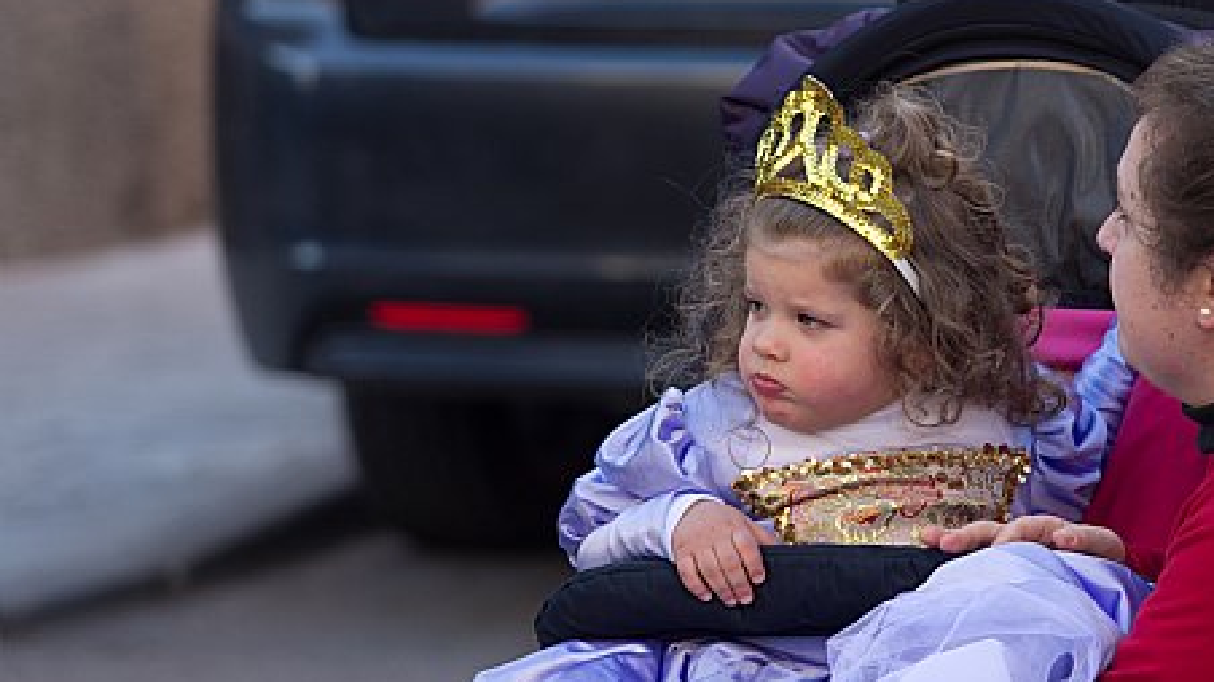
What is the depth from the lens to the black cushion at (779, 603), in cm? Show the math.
Edge pixels: (547, 600), (919, 587)
True span parallel to the image plane: about 30.3 cm
Span in the image = sqrt((919 - 547)^2 + (600 - 587)^2) = 372 px
Focal length: about 7010 px
Distance from the camera = focal length * true span / span in the image = 7010 * 30.3 / 372 = 571.0 cm
